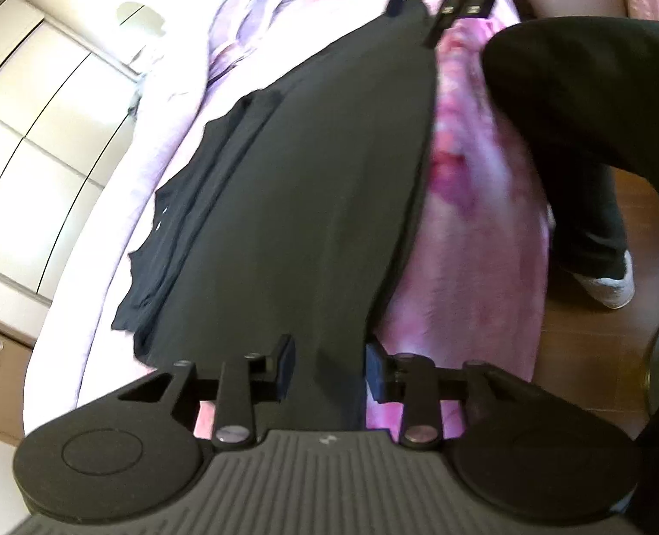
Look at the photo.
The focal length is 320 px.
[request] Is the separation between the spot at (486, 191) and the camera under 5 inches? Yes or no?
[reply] no
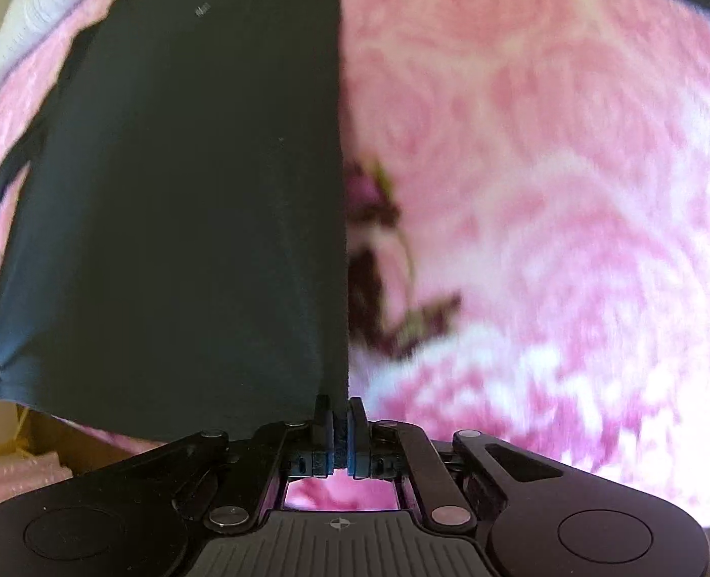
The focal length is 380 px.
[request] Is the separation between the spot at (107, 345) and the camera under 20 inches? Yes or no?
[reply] yes
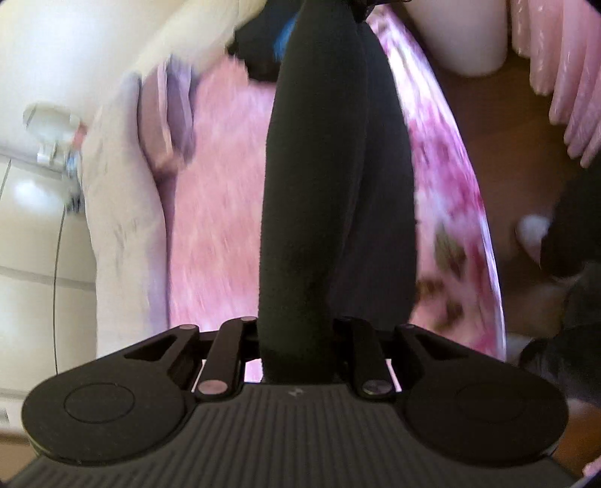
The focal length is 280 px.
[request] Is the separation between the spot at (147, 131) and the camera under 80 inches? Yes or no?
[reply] yes
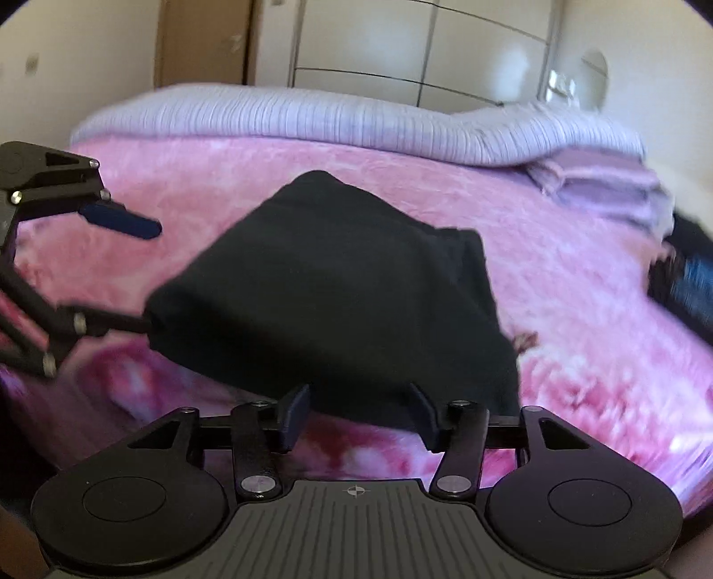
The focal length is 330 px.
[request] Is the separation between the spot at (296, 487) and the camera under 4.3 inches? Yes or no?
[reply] yes
